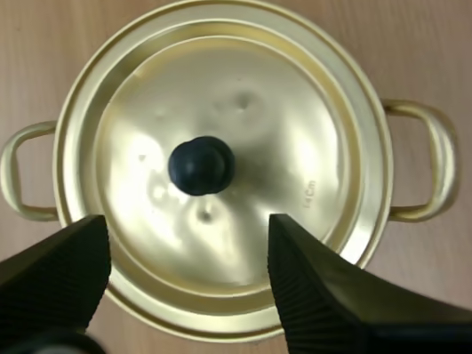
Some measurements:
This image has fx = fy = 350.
Camera-to-round black knob at <202, 163> range? A rough figure will do. Answer: About 0.15 m.
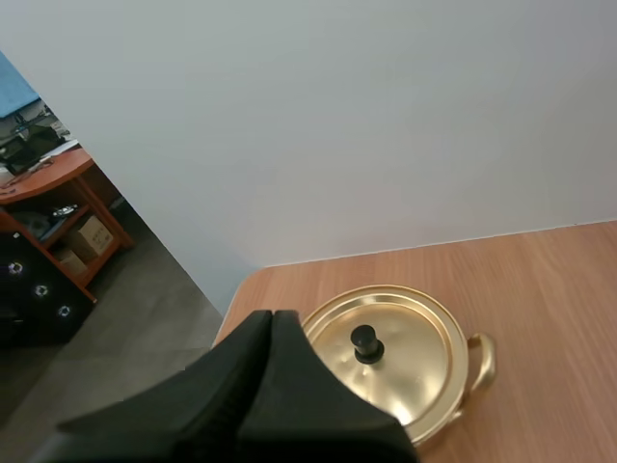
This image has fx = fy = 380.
Camera-to-black knob at <369, 347> range? A rough figure will do. Answer: About 0.32 m.
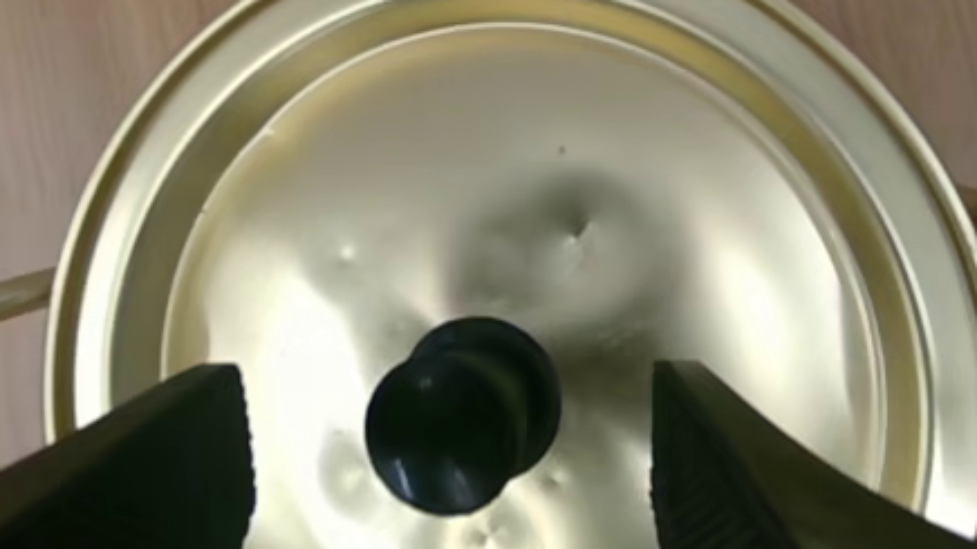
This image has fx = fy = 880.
Camera-to-black knob at <464, 413> range? A rough figure will do. Answer: About 0.12 m.
